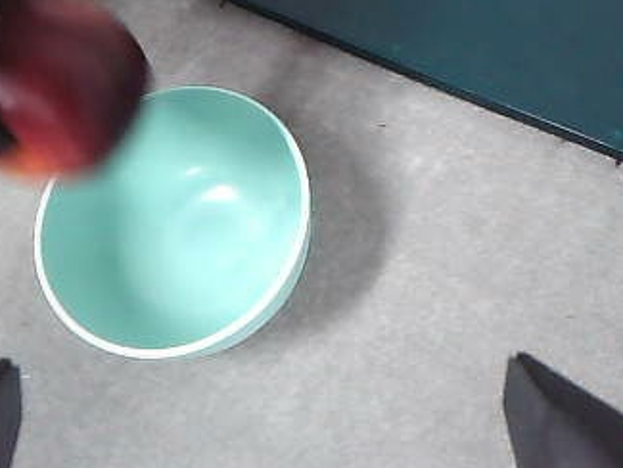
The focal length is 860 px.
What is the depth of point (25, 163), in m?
0.247
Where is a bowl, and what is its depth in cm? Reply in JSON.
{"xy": [173, 229], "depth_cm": 39.6}
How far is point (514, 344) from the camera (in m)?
0.346
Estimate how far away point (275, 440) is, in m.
0.356
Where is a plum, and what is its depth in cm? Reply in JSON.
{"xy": [60, 77], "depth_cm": 23.6}
